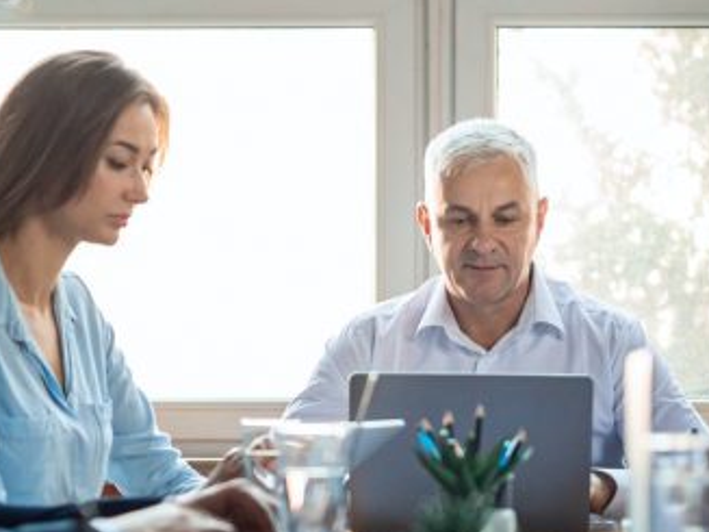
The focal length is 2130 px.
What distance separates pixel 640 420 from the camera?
136 cm

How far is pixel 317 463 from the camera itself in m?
1.91

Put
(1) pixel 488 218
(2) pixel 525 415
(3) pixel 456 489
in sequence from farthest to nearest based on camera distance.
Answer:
(1) pixel 488 218, (2) pixel 525 415, (3) pixel 456 489

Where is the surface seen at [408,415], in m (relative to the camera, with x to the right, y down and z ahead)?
(0.07, 0.19, 2.70)

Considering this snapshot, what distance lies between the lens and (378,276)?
160 inches

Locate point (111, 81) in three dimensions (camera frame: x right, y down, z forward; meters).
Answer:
(-0.39, -0.30, 3.48)

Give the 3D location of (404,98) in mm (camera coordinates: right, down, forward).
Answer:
(96, -318, 4065)

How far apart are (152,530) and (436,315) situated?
57.7 inches

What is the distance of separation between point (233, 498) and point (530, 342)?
1289 millimetres

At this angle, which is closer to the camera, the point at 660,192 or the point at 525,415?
the point at 525,415

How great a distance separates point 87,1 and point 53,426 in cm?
107

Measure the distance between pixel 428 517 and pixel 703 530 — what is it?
0.23 m

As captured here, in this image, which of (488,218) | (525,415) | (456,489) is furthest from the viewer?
(488,218)

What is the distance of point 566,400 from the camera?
2.72m

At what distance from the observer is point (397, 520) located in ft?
8.85

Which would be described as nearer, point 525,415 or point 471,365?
point 525,415

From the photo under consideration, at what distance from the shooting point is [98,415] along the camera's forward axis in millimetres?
3507

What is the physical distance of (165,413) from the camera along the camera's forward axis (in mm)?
4082

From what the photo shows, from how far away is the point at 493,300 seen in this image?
144 inches

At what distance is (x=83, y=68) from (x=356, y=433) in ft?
5.10

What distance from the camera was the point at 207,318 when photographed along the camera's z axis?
4.14 m

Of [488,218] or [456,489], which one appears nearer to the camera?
[456,489]

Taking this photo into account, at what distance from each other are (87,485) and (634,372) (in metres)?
2.24
